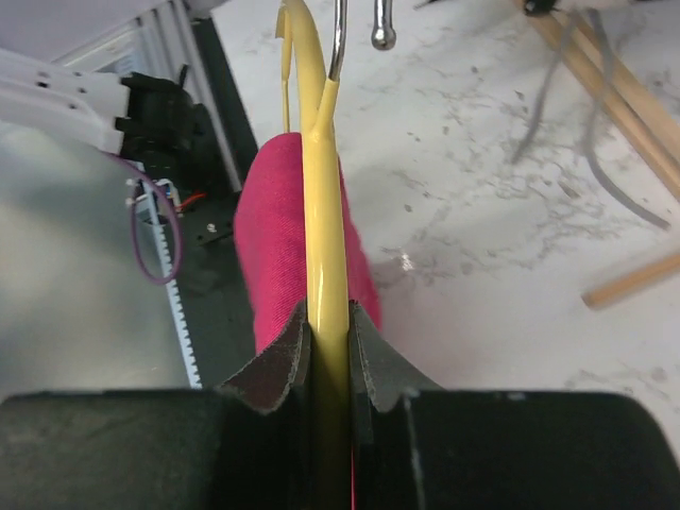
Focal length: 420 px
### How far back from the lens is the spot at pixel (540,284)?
Depth: 42.0 cm.

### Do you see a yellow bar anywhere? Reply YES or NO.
YES

